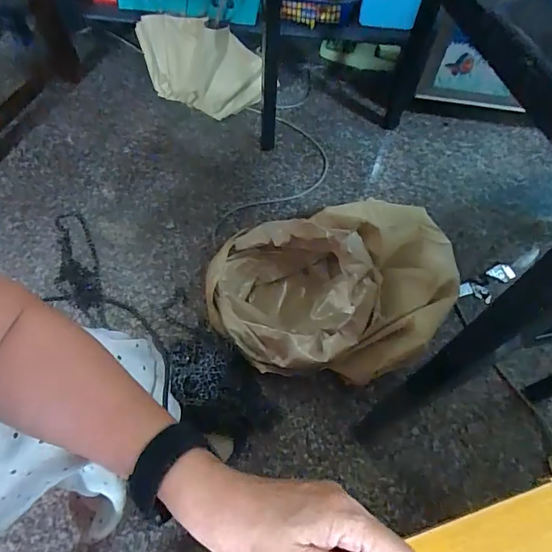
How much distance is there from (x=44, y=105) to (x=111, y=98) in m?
0.191

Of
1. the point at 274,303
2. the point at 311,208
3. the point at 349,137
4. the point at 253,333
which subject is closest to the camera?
the point at 253,333

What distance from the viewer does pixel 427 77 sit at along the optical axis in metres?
1.110

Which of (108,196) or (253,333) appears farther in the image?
(108,196)

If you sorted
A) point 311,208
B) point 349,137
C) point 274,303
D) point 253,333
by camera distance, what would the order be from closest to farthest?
point 253,333, point 274,303, point 311,208, point 349,137

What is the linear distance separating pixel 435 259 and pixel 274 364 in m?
0.371

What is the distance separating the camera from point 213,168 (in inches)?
44.51

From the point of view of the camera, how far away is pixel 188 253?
0.999 meters

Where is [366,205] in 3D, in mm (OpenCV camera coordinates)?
(187, -147, 904)

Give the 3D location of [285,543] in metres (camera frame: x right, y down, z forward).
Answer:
(0.005, 0.142, 0.235)

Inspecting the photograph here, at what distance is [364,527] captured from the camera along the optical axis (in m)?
0.247

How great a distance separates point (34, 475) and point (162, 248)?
2.174 ft

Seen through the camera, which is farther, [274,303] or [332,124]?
[332,124]

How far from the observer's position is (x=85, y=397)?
291mm

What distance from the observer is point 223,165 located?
1.127 metres

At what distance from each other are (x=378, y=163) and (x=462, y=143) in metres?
0.227

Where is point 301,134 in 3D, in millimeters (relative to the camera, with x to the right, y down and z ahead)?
(66, -380, 1145)

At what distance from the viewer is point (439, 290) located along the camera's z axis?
2.726 feet

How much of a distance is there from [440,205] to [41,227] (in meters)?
0.970

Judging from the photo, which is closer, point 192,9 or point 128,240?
point 128,240

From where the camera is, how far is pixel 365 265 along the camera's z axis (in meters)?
0.785

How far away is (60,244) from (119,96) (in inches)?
20.72

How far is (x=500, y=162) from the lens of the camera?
3.742 feet
